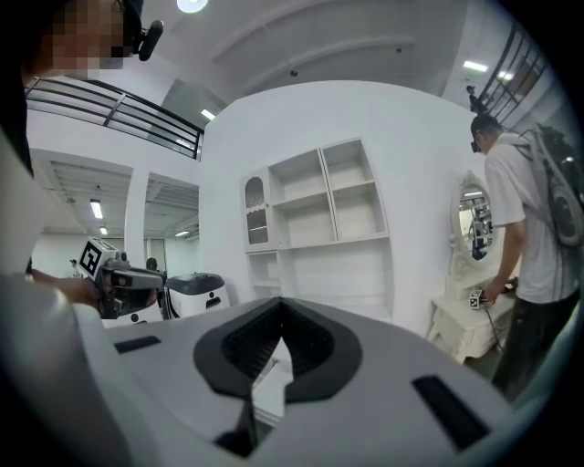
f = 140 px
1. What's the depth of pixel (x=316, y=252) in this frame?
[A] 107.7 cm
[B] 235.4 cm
[A]
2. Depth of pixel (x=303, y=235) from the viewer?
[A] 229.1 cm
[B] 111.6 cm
[B]
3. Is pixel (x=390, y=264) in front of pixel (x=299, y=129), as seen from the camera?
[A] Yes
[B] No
[A]
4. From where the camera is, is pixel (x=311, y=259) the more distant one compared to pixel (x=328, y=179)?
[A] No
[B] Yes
[B]
